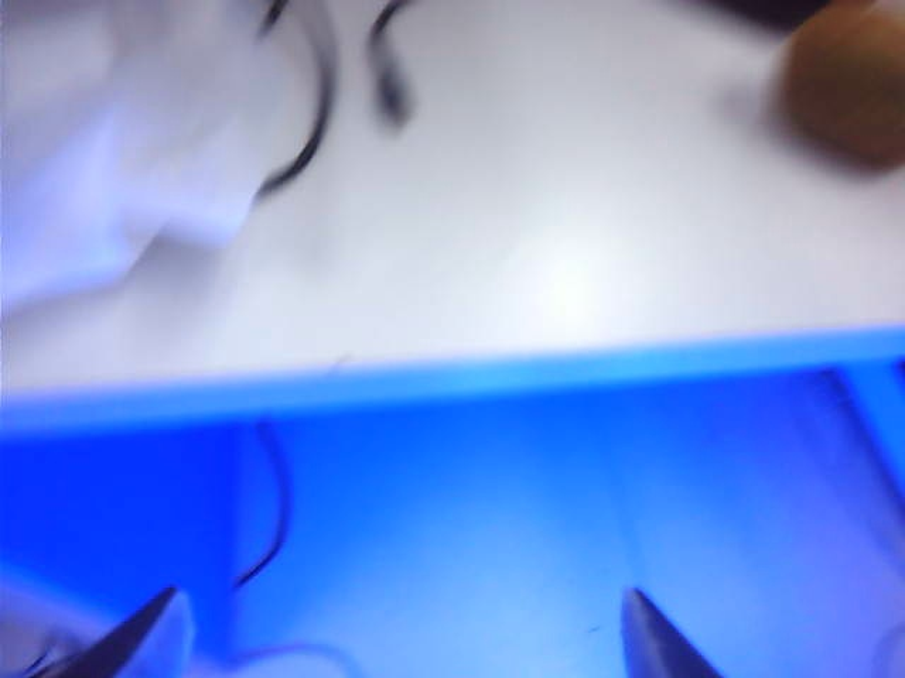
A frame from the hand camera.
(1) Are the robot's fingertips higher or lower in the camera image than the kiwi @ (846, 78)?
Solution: Lower.
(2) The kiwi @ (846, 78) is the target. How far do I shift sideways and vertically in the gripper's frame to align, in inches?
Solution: Right by 6.0 inches; up by 1.9 inches.
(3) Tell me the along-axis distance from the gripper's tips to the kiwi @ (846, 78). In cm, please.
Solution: Approx. 19.9 centimeters.
